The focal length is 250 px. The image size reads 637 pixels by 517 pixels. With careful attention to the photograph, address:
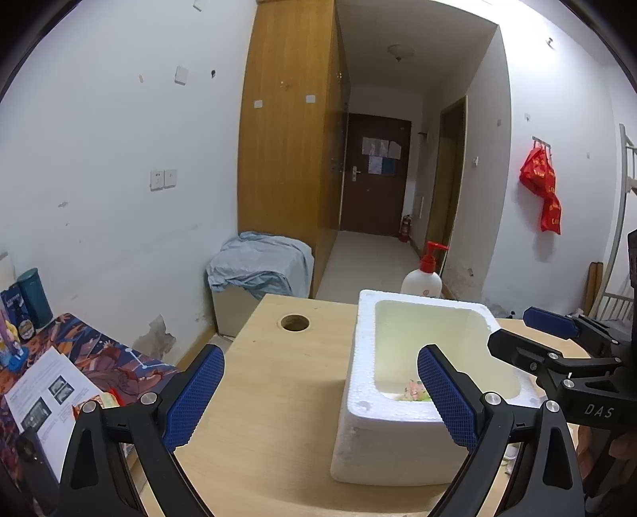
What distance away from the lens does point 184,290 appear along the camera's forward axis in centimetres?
117.3

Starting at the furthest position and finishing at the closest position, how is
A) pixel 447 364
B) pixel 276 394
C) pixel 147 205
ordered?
pixel 147 205, pixel 276 394, pixel 447 364

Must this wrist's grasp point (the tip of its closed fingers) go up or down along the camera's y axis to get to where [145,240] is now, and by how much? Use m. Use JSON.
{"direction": "up", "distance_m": 0.188}

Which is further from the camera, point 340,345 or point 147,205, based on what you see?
point 147,205

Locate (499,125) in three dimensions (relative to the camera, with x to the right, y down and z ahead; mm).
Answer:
(1307, -1099, 1159)

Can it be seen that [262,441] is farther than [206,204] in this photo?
No

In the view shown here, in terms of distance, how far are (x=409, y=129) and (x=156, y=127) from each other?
3801 mm

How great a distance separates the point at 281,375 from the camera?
1.198ft

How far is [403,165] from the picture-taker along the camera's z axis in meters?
3.571

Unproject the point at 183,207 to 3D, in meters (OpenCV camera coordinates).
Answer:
(-0.683, -0.347, 1.060)

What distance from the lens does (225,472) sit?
20.4 cm

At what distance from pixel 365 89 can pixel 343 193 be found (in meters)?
1.897

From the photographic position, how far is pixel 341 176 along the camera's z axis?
3.498 m

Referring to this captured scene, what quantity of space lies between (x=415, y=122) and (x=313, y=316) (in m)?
4.080

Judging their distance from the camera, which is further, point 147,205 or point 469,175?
point 469,175

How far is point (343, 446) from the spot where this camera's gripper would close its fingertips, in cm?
11.2

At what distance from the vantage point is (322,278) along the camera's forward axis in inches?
95.94

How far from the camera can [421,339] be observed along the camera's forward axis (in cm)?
28.9

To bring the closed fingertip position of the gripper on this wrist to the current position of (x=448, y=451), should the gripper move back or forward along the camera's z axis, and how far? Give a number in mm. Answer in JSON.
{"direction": "forward", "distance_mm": 19}

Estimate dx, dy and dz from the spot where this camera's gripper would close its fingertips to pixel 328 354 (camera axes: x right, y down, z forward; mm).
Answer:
(15, 103, 292)

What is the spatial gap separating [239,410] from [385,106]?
14.188 feet

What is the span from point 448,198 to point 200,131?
2.697 m

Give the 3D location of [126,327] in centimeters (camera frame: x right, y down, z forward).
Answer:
(-78.8, 20.4, 75.4)

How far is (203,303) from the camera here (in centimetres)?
137.0

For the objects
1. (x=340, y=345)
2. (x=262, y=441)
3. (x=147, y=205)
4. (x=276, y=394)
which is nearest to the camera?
(x=262, y=441)

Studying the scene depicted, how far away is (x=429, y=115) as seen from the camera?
2.784 metres

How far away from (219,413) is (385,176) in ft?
13.336
